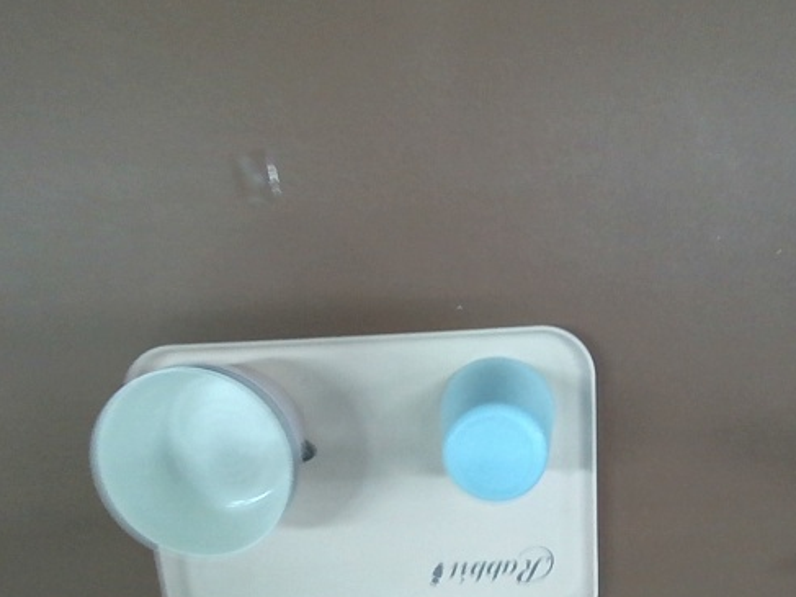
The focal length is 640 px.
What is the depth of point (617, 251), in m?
0.40
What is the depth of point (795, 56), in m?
0.37
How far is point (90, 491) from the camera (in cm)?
44.6
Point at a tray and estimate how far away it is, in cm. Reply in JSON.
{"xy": [386, 584], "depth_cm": 45.3}
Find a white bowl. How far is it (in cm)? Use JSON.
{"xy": [193, 462], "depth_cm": 41.9}
